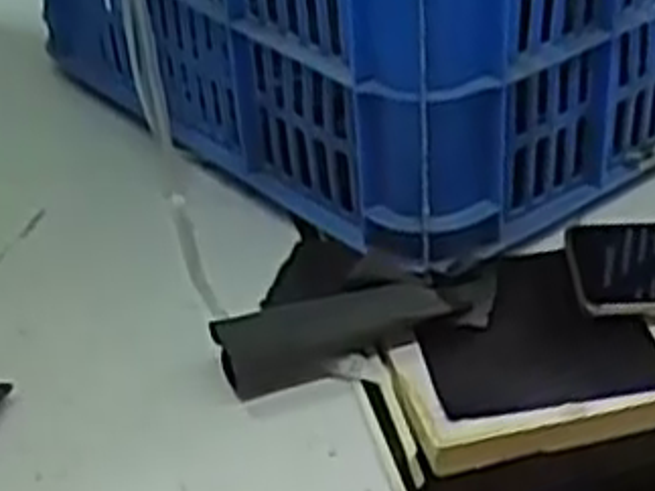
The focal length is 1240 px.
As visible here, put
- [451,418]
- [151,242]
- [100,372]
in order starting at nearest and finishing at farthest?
[451,418] → [100,372] → [151,242]

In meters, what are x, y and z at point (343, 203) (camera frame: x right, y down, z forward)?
(0.008, -0.021, 0.630)

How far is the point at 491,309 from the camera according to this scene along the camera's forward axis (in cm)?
58.2

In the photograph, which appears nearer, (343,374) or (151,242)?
(343,374)

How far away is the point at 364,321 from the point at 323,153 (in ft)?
0.307

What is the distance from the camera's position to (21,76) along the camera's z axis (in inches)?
31.31

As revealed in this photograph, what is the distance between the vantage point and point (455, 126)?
22.14 inches

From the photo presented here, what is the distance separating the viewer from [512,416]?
0.532 meters

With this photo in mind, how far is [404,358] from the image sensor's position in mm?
565

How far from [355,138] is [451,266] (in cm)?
7.9

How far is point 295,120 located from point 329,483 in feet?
0.639

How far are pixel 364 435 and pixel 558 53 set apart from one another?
0.672ft

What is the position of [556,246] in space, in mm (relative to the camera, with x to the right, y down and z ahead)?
(120, 0, 643)

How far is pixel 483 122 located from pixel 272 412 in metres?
0.163

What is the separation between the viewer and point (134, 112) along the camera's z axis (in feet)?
2.469

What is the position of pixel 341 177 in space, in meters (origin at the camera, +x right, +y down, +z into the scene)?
(0.007, -0.034, 0.619)

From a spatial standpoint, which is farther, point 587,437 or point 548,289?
point 548,289

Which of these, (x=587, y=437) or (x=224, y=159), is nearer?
(x=587, y=437)

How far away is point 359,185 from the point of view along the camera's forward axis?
1.960 feet

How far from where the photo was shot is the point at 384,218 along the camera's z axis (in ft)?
1.954

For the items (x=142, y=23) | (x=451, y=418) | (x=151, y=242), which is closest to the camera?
(x=451, y=418)

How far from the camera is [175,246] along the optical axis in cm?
65.3

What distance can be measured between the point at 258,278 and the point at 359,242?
5.6cm
